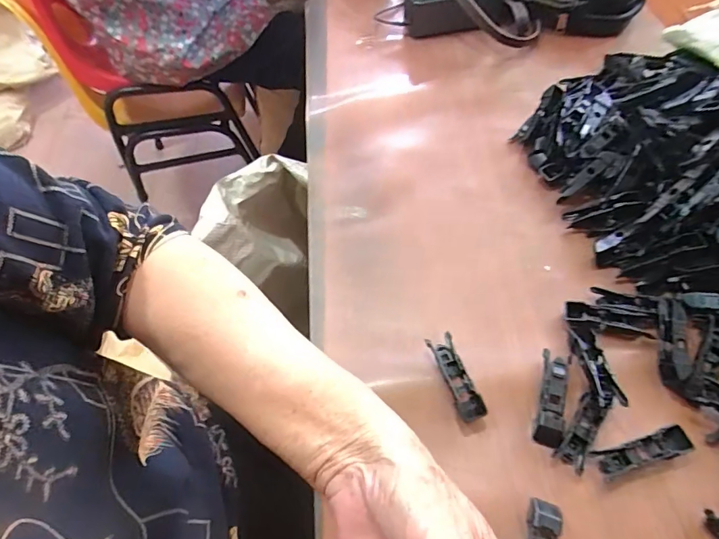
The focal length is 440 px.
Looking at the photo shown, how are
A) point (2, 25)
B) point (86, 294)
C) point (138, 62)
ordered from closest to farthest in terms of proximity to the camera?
point (86, 294), point (138, 62), point (2, 25)

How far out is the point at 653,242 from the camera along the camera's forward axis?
376 millimetres

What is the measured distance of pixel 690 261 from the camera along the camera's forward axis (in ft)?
1.182

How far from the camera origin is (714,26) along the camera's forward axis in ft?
1.522

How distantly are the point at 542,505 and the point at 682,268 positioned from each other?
227mm

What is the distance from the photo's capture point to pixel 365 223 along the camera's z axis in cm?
43.1

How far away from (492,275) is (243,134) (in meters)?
0.820

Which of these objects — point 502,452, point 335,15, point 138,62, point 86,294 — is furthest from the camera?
point 138,62

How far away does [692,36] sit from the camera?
462 mm

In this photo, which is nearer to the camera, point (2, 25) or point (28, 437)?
point (28, 437)

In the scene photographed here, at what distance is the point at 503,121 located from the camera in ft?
1.714

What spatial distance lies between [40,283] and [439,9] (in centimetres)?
59.5

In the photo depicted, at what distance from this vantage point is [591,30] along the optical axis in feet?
2.017

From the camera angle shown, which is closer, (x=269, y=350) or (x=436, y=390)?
(x=269, y=350)

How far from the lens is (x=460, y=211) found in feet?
1.439

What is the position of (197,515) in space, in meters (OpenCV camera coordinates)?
(-0.121, 0.184, 0.330)

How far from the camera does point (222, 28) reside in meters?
0.840

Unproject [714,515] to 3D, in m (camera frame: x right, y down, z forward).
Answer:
(0.219, 0.152, 0.273)

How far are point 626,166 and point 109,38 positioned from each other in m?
0.884

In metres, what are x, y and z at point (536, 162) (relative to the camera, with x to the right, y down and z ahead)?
(0.188, -0.113, 0.467)

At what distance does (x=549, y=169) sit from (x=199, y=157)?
873 mm

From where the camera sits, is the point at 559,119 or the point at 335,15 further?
the point at 335,15

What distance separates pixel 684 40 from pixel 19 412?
649 millimetres
